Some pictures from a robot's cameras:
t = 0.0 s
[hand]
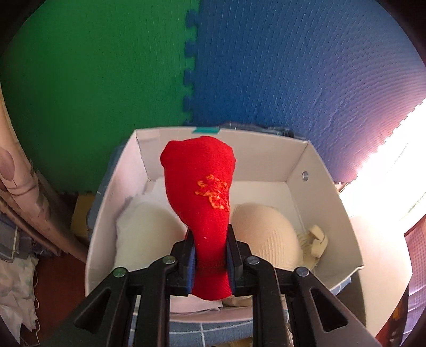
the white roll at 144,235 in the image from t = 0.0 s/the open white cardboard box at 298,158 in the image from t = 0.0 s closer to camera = white roll
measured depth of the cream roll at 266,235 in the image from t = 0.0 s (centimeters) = 16.5
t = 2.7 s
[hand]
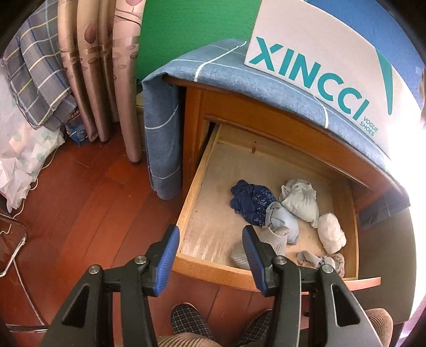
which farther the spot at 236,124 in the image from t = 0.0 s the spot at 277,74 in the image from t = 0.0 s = spot at 236,124 in the image from t = 0.0 s
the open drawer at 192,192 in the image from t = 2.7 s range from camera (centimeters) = 23.3
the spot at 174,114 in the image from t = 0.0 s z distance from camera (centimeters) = 39.6
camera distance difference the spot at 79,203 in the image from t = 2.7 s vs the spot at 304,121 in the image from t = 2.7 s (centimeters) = 36.3
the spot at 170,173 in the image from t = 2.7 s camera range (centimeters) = 30.3
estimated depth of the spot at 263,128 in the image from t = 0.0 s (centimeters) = 43.9
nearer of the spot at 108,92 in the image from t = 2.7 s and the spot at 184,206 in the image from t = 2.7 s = spot at 184,206 in the image from t = 2.7 s
